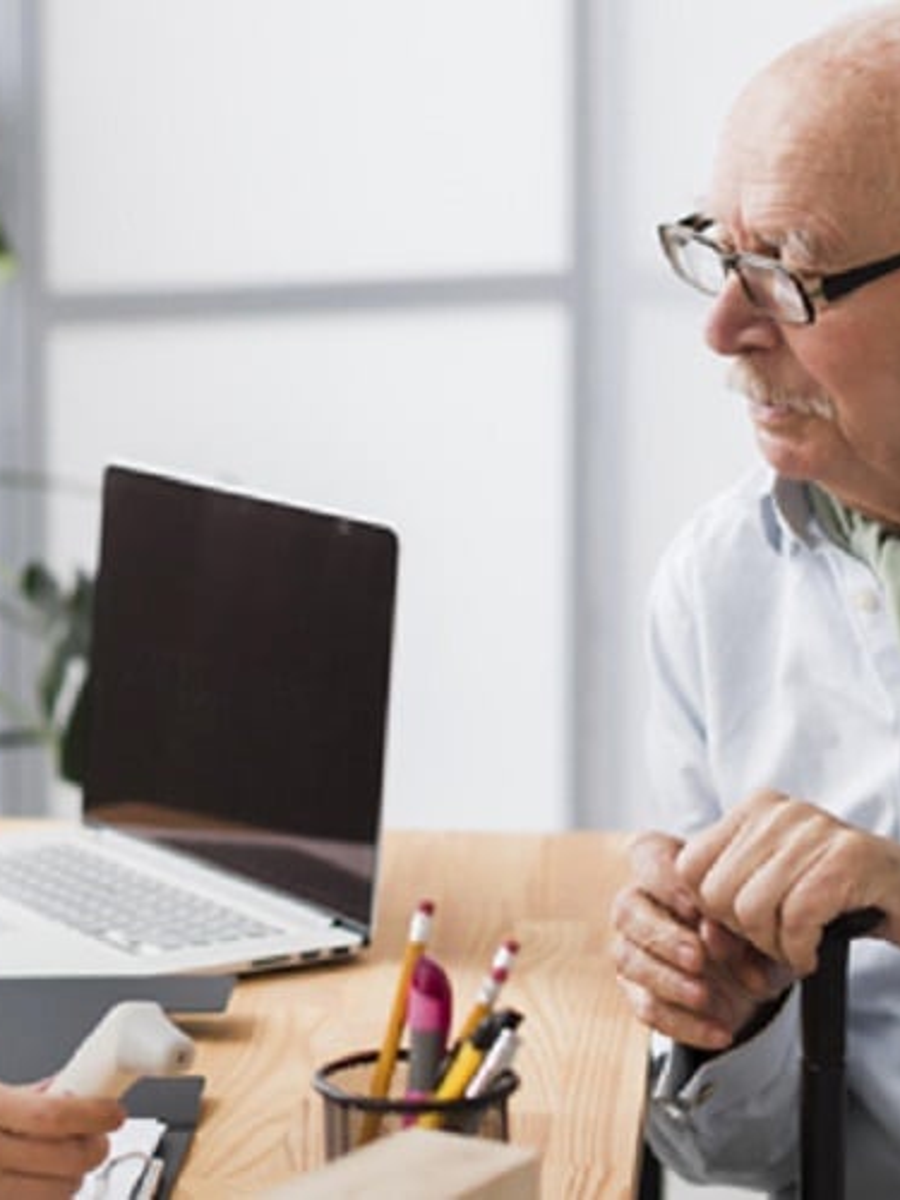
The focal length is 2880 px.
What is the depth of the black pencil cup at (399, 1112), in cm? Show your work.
Opposite edges: (320, 1107), (521, 1086)
True size across the line of sight ≈ 9.3 cm
Apparent size = √((521 − 320)² + (1107 − 1086)²) = 202 px
Depth = focal length × true size / apparent size = 2880 × 9.3 / 202 = 132.6 cm
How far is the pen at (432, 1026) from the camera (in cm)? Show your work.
Opposite edges: (435, 959), (421, 1098)
True size across the line of sight ≈ 6.5 cm
Apparent size = √((435 − 421)² + (1098 − 959)²) = 140 px
Depth = focal length × true size / apparent size = 2880 × 6.5 / 140 = 133.7 cm
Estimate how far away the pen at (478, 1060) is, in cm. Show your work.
Opposite edges: (523, 1018), (422, 1123)
True size across the line of sight ≈ 6.8 cm
Apparent size = √((523 − 422)² + (1123 − 1018)²) = 146 px
Depth = focal length × true size / apparent size = 2880 × 6.8 / 146 = 134.1 cm
